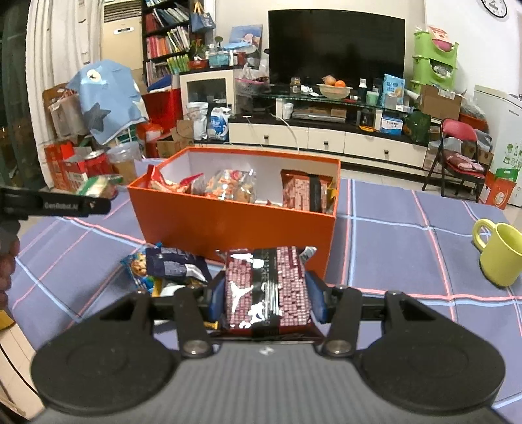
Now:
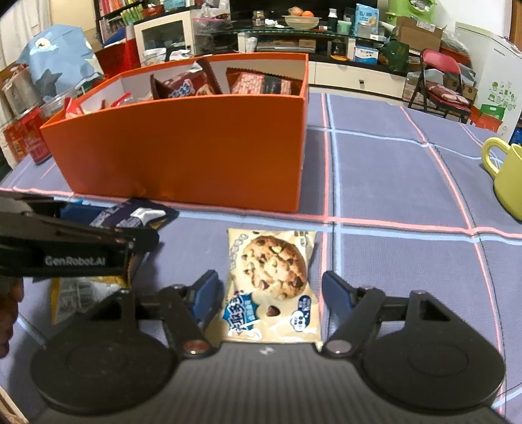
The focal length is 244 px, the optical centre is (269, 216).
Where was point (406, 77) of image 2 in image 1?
[427, 146]
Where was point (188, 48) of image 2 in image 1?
[229, 106]
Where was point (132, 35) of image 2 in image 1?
[178, 84]
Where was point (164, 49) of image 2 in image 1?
[206, 104]
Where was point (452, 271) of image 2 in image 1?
hidden
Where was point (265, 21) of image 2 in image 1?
[301, 88]
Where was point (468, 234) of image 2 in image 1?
[445, 299]
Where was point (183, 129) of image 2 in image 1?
[257, 224]
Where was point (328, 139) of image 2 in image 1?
[349, 225]
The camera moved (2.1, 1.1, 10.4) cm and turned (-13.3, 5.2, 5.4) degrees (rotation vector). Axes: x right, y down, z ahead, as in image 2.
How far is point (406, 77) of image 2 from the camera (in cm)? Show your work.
In image 1: (427, 146)
Lens distortion: too large to triangulate
Depth ≈ 111.2 cm
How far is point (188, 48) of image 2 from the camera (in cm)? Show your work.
In image 1: (229, 106)
Lens distortion: too large to triangulate
Depth ≈ 129.5 cm
